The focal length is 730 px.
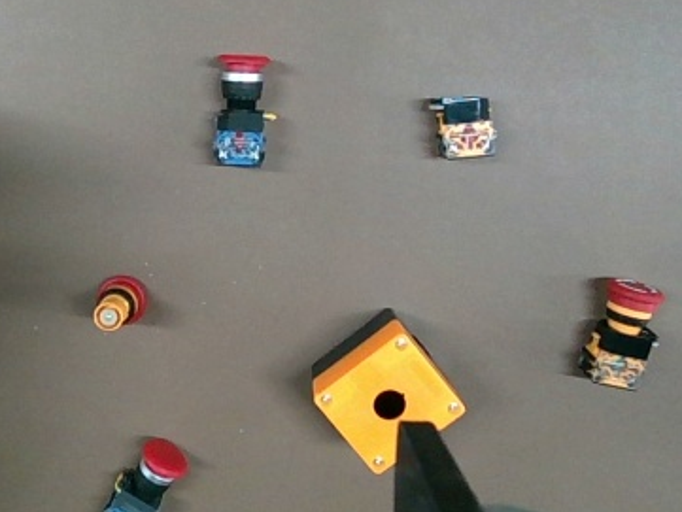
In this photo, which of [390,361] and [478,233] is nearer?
[390,361]

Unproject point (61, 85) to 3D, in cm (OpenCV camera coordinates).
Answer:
(-20.3, -12.4, 50.5)

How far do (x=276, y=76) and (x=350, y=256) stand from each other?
5.60 inches

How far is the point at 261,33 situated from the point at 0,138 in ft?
0.683

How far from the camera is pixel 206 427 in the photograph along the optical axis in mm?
572

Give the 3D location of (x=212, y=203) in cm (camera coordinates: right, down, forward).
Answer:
(-9.5, -3.9, 53.3)

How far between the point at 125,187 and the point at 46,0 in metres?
0.147

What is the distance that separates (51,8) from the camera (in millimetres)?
493

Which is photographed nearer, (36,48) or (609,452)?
(36,48)

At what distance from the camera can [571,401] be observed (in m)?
0.589

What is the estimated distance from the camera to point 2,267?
1.743ft

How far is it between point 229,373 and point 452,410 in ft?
0.547

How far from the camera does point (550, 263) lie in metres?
0.564

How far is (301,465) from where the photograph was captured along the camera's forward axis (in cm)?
58.5

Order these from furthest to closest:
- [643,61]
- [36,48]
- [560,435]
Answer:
[560,435], [643,61], [36,48]

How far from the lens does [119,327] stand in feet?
1.800

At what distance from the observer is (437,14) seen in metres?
0.517

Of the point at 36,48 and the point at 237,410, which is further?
the point at 237,410

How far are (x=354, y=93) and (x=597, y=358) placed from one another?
0.258 metres

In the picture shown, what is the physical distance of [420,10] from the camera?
515 mm

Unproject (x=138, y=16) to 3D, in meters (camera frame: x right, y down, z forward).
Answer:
(-0.144, -0.172, 0.499)

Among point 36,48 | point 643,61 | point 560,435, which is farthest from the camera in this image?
point 560,435

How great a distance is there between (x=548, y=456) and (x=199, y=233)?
12.47 inches
